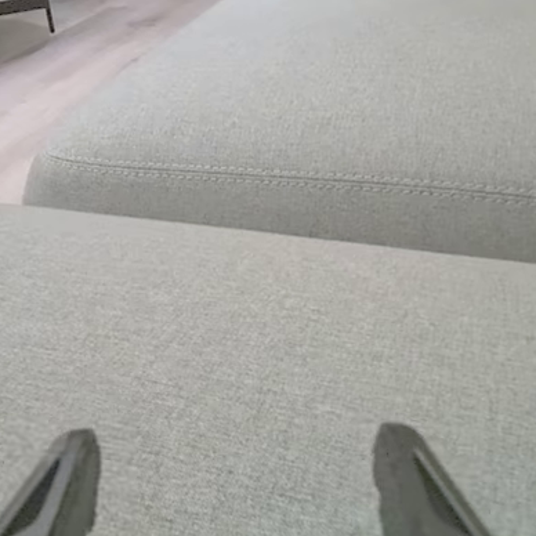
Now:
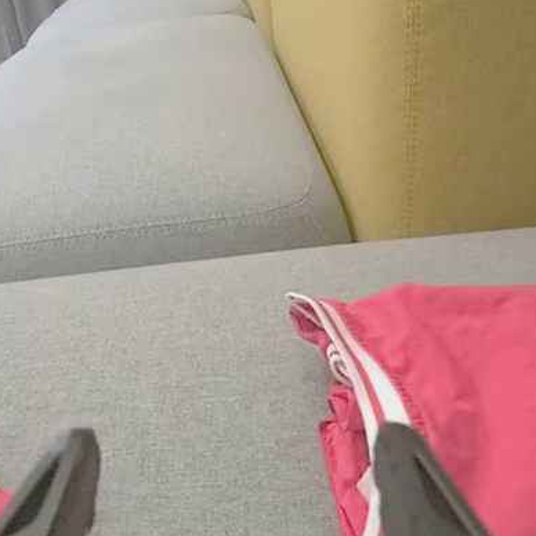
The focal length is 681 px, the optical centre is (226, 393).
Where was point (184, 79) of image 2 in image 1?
out of view
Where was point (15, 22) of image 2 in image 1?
out of view
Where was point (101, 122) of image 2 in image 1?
[433, 33]
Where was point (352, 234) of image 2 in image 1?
out of view
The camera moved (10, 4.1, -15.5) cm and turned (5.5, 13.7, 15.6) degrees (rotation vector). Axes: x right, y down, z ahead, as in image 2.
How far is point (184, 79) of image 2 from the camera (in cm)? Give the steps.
Same point in image 1: out of view, so can't triangulate
Depth: about 94.6 cm
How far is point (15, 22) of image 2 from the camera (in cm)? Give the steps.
Same point in image 1: out of view, so can't triangulate
Depth: about 348.8 cm
